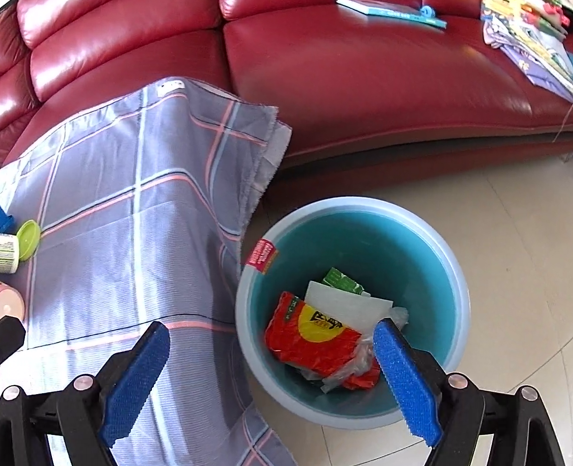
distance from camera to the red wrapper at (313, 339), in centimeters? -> 35.9 centimeters.
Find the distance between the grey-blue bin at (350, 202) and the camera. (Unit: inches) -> 11.7 inches, roughly.
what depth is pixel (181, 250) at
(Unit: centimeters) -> Its depth is about 23.5 centimeters.
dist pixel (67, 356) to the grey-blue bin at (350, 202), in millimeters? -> 325 millimeters
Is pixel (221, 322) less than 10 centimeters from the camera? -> no
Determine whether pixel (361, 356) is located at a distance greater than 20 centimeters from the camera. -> yes
